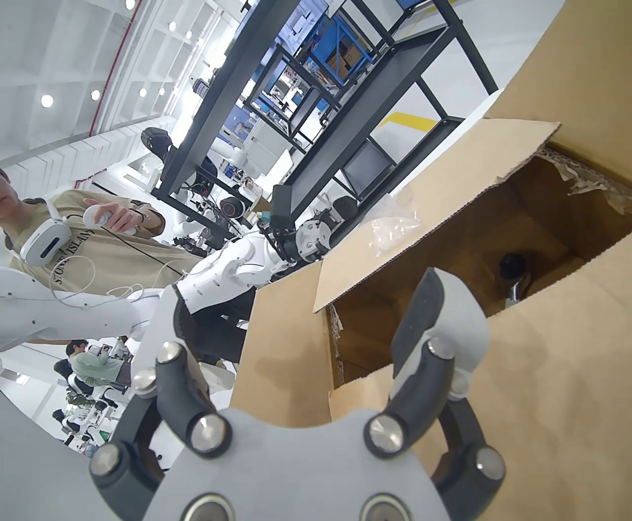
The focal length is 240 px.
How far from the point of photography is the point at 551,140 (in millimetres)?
153

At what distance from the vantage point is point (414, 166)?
974mm

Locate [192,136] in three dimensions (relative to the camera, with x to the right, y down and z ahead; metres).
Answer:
(-0.288, -0.290, 0.562)

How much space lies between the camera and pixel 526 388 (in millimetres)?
111

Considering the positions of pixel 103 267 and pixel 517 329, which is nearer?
pixel 517 329

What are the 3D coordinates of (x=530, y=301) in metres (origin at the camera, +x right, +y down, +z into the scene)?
(0.122, 0.025, 0.127)

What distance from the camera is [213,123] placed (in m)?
0.654

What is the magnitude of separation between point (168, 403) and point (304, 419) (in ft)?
0.548

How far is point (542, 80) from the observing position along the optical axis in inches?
6.58

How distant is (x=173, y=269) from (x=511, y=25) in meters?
2.603

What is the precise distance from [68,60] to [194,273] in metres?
5.039

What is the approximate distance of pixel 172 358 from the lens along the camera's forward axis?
0.245 ft

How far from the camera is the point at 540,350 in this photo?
0.372ft

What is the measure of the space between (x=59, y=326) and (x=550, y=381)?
23.19 inches

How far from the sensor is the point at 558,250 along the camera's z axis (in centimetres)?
24.8

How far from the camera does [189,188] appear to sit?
1316 millimetres

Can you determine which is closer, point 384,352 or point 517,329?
point 517,329

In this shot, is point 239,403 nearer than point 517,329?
No

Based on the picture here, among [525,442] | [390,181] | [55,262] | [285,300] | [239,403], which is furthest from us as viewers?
[390,181]

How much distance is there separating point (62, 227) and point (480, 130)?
98.0cm

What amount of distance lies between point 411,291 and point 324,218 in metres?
0.191

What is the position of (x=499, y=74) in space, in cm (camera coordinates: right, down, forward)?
(118.4, -115.0, 136.5)

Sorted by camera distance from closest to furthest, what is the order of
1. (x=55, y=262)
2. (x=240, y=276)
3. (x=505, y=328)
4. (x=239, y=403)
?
(x=505, y=328) → (x=239, y=403) → (x=240, y=276) → (x=55, y=262)
